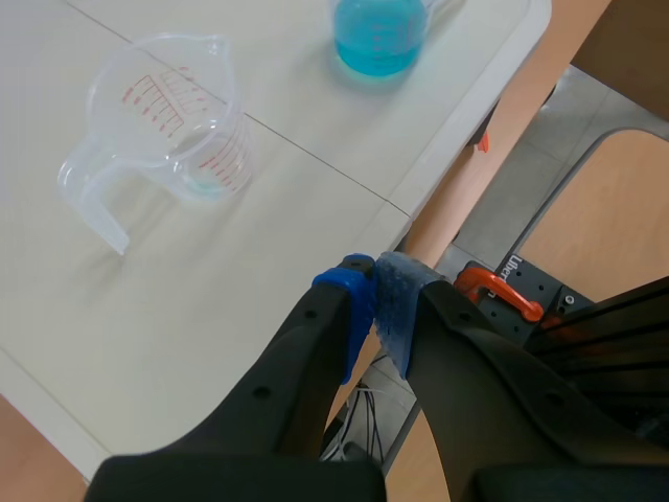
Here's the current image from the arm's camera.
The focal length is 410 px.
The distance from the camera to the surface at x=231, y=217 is 31.5 centimetres.
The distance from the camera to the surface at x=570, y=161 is 136.1 centimetres.
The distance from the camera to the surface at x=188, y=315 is 29.5 centimetres.
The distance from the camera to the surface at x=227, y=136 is 26.8 centimetres.
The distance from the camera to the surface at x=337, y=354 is 9.8 centimetres.
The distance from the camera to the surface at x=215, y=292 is 29.9 centimetres.
